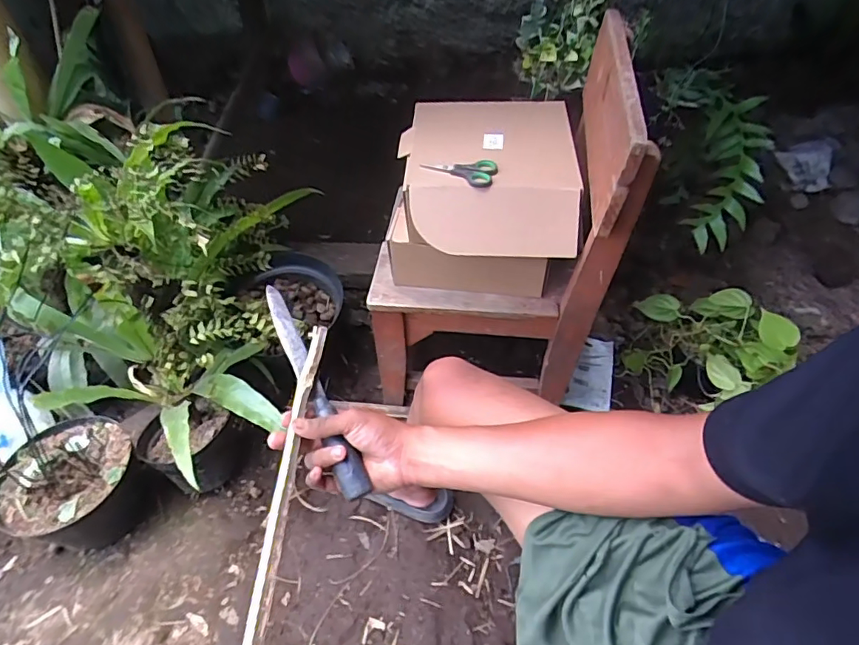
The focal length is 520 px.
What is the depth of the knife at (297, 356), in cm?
55.4
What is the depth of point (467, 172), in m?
0.761
